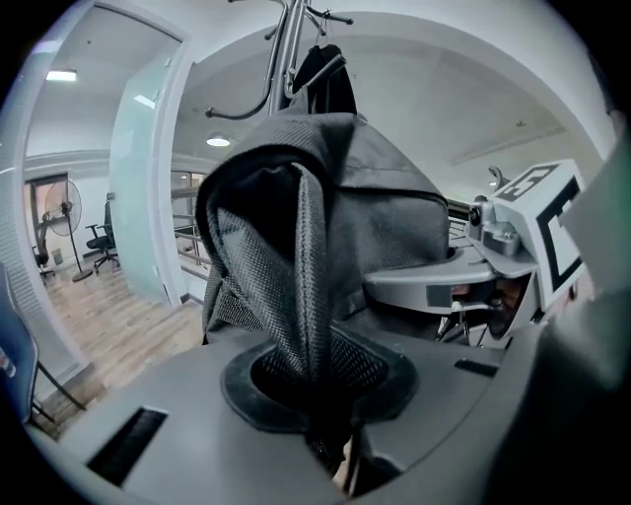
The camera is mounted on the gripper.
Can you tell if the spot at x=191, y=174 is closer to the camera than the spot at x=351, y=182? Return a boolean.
False
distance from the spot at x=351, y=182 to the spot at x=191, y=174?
The direct distance between the spot at x=351, y=182 and the spot at x=191, y=174 works out to 5.058 m.
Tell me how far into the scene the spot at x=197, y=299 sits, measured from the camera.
Along the camera's viewing axis, the spot at x=197, y=299 is 1.052 m out.
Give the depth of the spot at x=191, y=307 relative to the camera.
The camera sees the spot at x=191, y=307 at a depth of 1.034 m.
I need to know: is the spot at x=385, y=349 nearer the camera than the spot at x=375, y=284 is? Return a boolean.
True
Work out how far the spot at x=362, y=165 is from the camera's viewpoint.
The photo places the spot at x=362, y=165 at a depth of 0.128 m.
